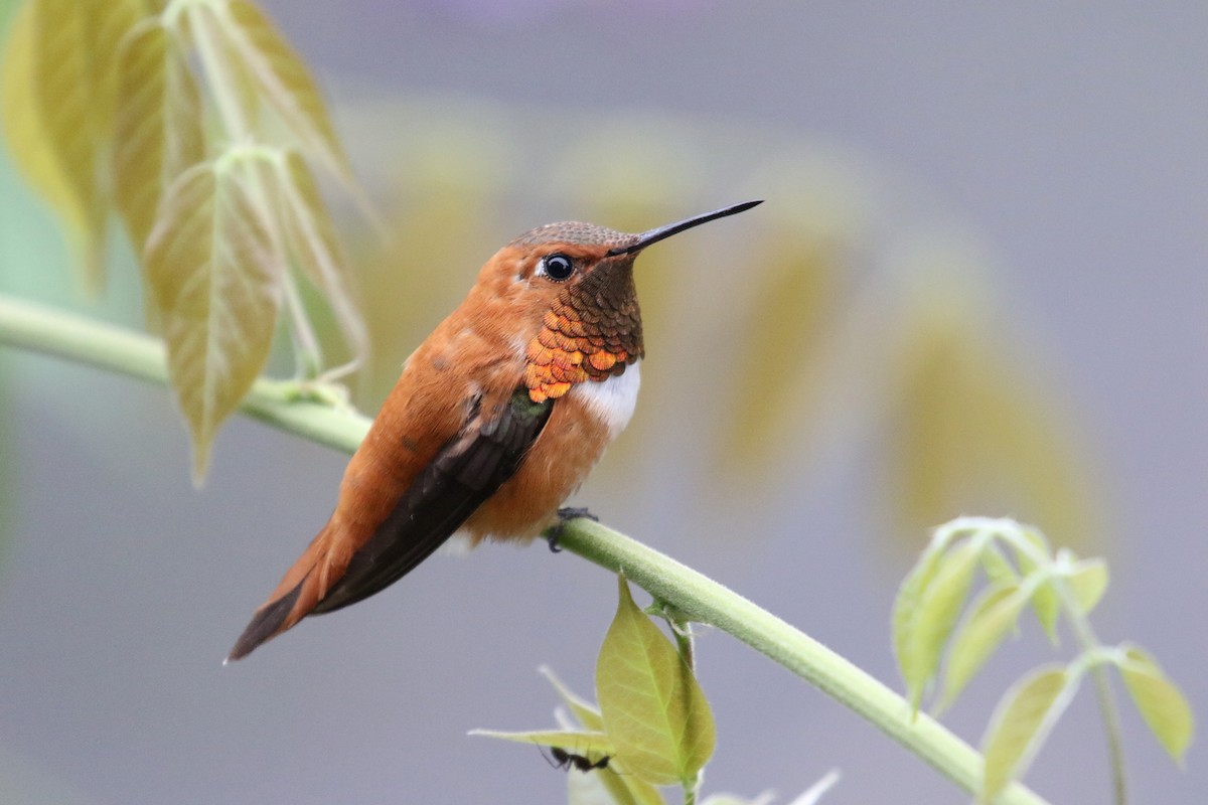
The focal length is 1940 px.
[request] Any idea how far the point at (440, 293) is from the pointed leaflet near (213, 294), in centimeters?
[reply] 9.4 centimeters
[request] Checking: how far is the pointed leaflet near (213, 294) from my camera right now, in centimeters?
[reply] 20.6 centimeters
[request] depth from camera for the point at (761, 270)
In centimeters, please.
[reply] 30.3 centimeters
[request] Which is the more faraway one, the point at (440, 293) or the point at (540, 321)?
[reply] the point at (440, 293)
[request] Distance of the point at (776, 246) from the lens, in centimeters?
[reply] 30.4 centimeters
